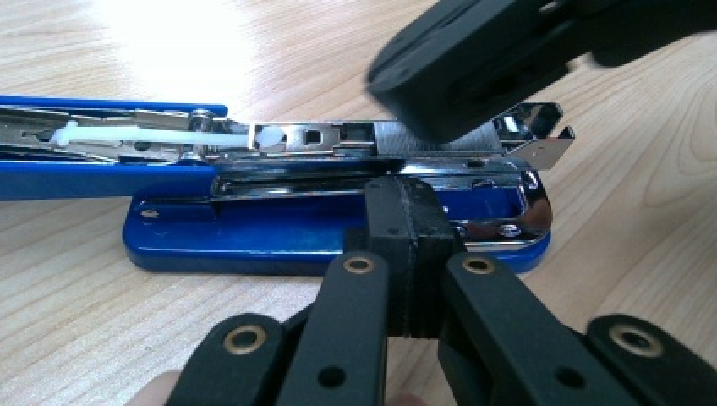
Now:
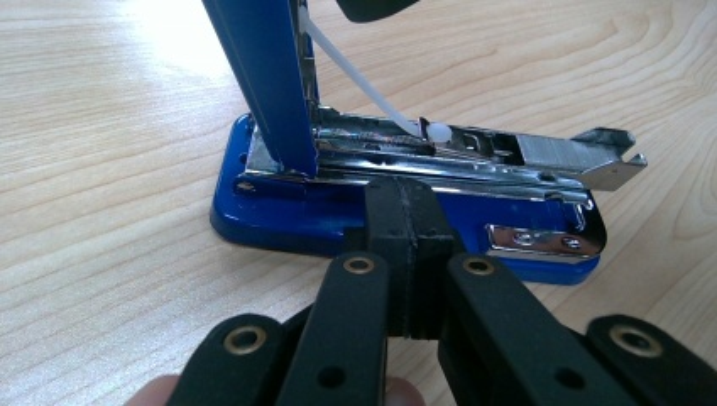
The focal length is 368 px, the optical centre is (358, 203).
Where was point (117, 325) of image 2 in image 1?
[25, 367]
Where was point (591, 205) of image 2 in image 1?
[536, 184]
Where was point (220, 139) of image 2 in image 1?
hidden
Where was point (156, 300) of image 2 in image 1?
[68, 335]
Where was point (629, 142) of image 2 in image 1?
[558, 115]
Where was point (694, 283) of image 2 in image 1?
[665, 254]
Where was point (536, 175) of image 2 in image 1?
[463, 162]
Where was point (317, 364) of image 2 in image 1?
on the gripper
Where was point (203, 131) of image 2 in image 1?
hidden
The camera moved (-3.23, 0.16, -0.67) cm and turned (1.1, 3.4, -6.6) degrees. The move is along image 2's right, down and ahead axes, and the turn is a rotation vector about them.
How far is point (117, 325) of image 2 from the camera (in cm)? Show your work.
Same point in image 1: (25, 367)
Lens distortion: small
Corrected for the turn = (25, 367) rotated by (-1.1, -3.4, 6.6) degrees = (-39, 342)
Disparity in x = -39 - 117 = -156 px
Pixels from centre = -39 - 358 = -397 px
Depth = (focal length * move right - pixels from centre * move ahead) / disparity = (368 * (-3.23) - (-397) * (-0.67)) / (-156) = (-1188.64 - 265.99) / (-156) = -1454.63 / (-156) = 9.3 cm
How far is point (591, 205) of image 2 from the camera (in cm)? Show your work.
Same point in image 1: (536, 184)
Lens distortion: small
Corrected for the turn = (536, 184) rotated by (-1.1, -3.4, 6.6) degrees = (510, 210)
Disparity in x = 510 - 591 = -81 px
Pixels from centre = 510 - 358 = 152 px
Depth = (focal length * move right - pixels from centre * move ahead) / disparity = (368 * (-3.23) - 152 * (-0.67)) / (-81) = (-1188.64 - (-101.84)) / (-81) = -1086.8 / (-81) = 13.4 cm
